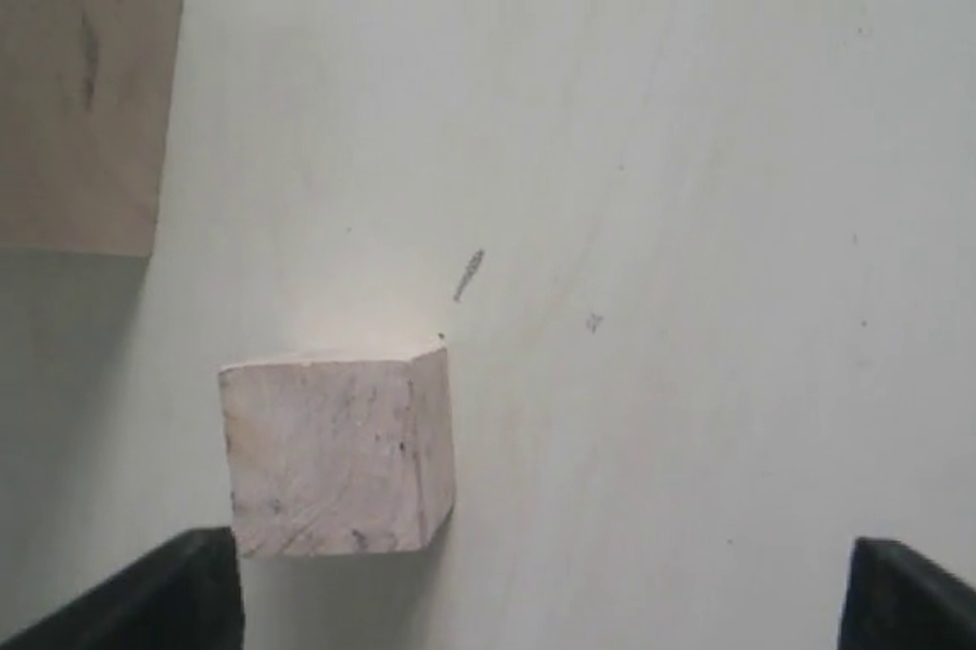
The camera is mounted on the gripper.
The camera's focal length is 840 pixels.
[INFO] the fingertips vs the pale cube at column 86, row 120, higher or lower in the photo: lower
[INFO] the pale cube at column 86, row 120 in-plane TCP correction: left: 3.7 inches, up: 2.3 inches
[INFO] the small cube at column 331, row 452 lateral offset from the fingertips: left: 1.7 inches
